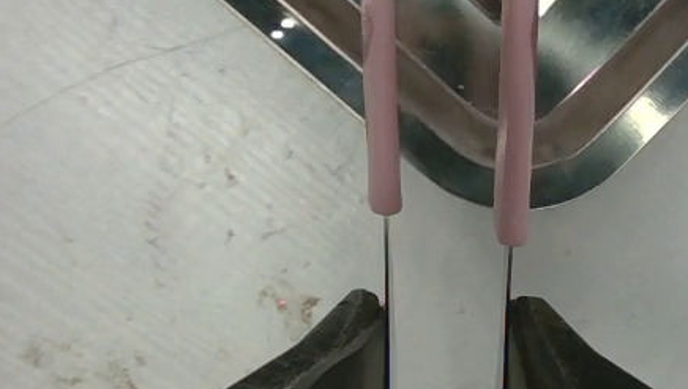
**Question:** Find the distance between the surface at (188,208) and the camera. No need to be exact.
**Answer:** It's about 0.20 meters away.

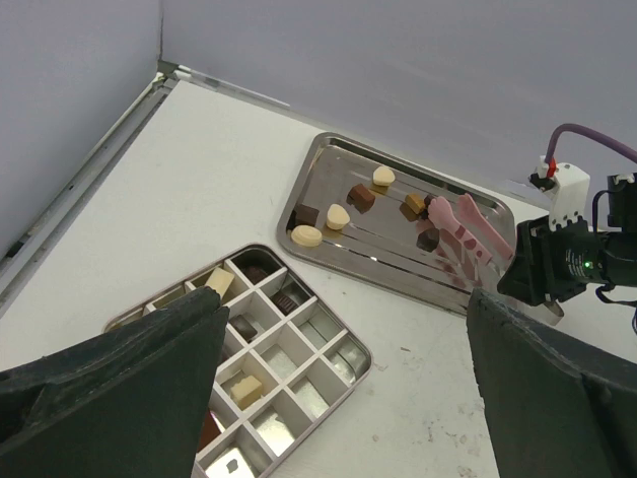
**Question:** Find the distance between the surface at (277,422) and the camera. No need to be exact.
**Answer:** It's about 0.41 meters away.

